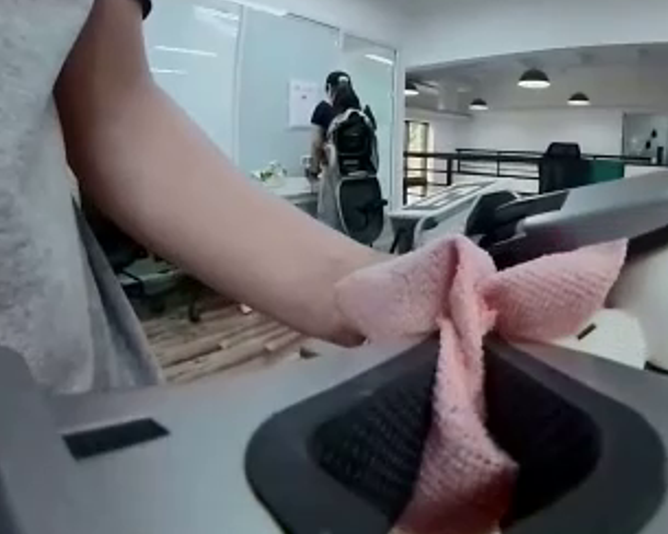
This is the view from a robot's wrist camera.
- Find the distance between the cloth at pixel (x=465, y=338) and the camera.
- Approx. 0.10 metres
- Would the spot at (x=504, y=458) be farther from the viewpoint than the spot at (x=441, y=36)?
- No
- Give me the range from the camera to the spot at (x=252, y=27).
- Approx. 2.77 metres
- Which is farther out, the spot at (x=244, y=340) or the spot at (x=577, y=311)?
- The spot at (x=244, y=340)
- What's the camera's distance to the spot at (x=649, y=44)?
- Approx. 1.57 metres
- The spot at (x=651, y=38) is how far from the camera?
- Approx. 1.52 metres
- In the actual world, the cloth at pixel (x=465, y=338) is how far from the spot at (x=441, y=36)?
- Approx. 4.43 metres
